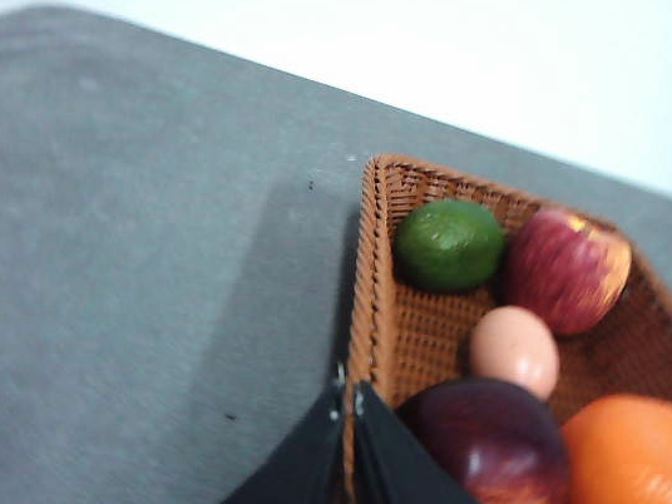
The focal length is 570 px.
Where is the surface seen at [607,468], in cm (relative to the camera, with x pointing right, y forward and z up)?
(10.3, 21.2, -8.2)

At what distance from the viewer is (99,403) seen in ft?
0.798

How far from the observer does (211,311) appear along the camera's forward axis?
310mm

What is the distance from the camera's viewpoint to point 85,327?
27.6cm

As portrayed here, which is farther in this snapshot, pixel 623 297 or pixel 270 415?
pixel 623 297

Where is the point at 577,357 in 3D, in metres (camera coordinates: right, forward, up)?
(0.152, 0.354, -0.067)

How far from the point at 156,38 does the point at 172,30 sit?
0.107 ft

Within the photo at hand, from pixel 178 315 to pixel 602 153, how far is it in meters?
0.625

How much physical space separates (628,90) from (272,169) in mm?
474

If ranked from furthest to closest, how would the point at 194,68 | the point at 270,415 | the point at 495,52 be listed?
the point at 495,52
the point at 194,68
the point at 270,415

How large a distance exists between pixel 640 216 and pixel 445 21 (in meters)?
0.315

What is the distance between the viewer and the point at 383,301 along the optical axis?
251mm

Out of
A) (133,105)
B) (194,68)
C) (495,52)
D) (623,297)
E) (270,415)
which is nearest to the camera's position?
(270,415)

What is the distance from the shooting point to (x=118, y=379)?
0.841 ft

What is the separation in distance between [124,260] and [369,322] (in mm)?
162

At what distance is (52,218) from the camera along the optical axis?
33.8 centimetres

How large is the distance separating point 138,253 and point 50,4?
0.479 meters

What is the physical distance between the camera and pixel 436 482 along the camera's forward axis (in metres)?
0.084

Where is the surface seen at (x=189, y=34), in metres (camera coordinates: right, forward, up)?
(-0.175, 0.696, 0.261)

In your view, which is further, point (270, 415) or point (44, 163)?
point (44, 163)

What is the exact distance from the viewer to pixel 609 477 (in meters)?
0.210

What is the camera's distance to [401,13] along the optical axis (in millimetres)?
661
